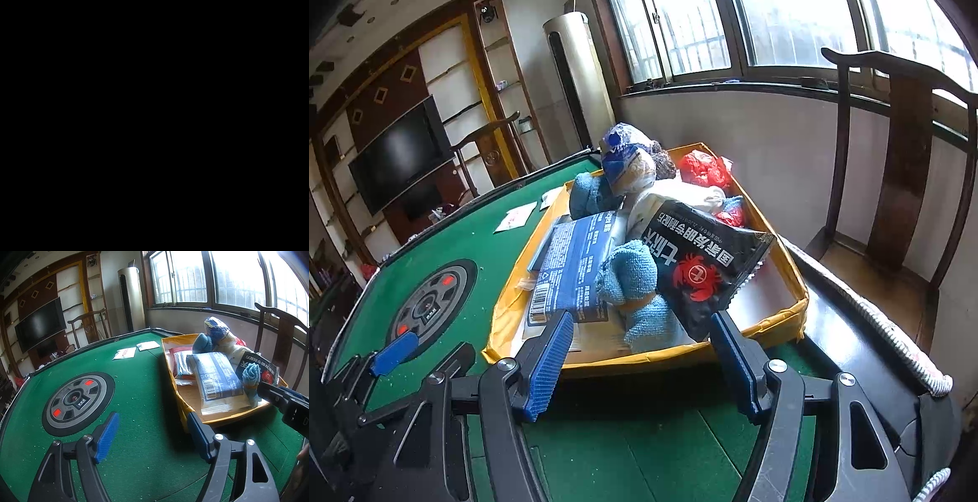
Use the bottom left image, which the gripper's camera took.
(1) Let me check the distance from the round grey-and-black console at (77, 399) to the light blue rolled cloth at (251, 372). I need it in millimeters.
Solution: 346 mm
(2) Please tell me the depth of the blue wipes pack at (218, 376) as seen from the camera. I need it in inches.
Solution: 6.6 in
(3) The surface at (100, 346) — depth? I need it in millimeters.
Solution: 563 mm
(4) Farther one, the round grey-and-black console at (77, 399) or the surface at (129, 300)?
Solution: the surface at (129, 300)
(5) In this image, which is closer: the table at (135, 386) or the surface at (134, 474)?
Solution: the surface at (134, 474)
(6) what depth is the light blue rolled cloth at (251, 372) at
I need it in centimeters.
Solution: 13.0 cm
